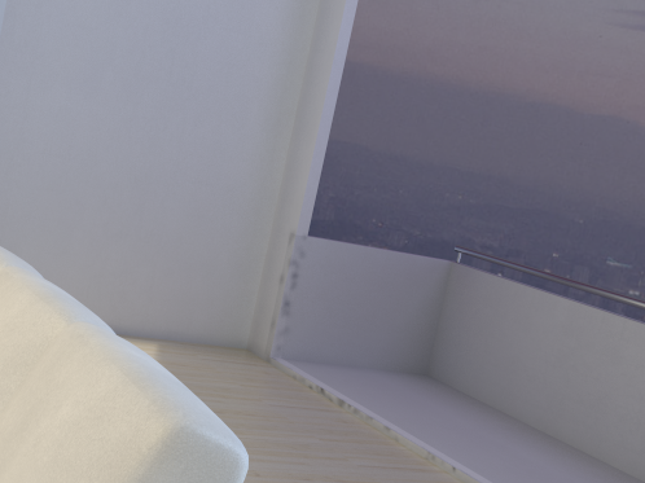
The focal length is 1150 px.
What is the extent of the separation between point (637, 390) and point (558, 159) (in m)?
4.09

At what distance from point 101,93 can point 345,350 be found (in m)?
2.09

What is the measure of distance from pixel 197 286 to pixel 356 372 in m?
1.08

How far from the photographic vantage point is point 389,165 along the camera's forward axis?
10055 millimetres

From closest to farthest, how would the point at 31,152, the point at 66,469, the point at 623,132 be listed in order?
1. the point at 66,469
2. the point at 31,152
3. the point at 623,132

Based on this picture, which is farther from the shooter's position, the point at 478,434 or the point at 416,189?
the point at 416,189

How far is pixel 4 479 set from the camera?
195cm

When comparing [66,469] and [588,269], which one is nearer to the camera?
[66,469]

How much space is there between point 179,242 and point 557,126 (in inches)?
160

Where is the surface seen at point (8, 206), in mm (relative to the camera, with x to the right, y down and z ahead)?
(-1694, -187, 6232)

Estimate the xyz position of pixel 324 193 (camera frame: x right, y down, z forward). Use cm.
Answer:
(2, -43, 1027)

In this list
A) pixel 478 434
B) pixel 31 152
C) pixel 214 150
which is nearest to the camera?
pixel 478 434

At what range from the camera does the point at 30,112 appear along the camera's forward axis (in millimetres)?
6203

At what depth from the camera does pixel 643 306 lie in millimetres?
5787

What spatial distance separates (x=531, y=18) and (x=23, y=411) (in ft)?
26.9

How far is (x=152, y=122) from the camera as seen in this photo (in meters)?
6.52

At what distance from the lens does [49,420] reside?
194 centimetres

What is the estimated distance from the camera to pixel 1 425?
6.92 feet

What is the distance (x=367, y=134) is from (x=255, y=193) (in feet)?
11.1

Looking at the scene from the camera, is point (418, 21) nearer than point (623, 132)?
No

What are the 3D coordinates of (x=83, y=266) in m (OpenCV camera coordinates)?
(-1.34, 0.14, 6.48)

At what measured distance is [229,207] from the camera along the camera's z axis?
6834 millimetres

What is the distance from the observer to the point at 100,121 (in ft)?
21.0
